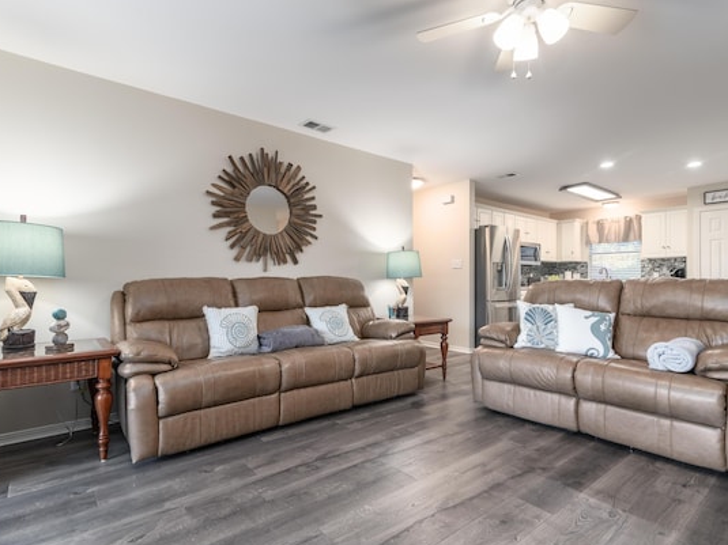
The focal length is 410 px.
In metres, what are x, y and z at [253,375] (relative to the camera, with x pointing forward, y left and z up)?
(2.64, 0.71, -0.67)

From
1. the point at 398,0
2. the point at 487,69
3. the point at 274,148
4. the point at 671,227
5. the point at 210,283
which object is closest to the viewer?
the point at 398,0

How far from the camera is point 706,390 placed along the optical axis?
2.11m

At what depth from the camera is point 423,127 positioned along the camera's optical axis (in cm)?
373

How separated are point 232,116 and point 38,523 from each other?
3.06m

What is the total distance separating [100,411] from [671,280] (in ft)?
12.5

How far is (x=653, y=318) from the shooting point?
289 centimetres

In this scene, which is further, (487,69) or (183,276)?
(183,276)

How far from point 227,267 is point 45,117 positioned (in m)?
1.59

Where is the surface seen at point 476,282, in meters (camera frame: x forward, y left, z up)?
(5.60, -1.57, -0.13)

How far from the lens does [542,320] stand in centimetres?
302

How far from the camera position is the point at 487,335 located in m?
3.24

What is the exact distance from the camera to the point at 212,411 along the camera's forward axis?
8.18 ft

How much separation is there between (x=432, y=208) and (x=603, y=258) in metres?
3.64

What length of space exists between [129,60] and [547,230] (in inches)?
271

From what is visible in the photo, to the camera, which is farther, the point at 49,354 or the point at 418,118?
the point at 418,118

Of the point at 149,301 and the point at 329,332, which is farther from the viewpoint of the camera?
the point at 329,332

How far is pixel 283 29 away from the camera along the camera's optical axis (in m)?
2.33

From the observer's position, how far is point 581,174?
17.4 ft

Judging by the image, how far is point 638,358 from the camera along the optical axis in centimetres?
281

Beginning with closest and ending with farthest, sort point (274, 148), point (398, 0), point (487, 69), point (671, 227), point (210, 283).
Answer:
point (398, 0) → point (487, 69) → point (210, 283) → point (274, 148) → point (671, 227)

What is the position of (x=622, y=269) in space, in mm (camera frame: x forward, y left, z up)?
(7146, -4601, 46)

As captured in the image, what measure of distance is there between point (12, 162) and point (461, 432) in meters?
3.43
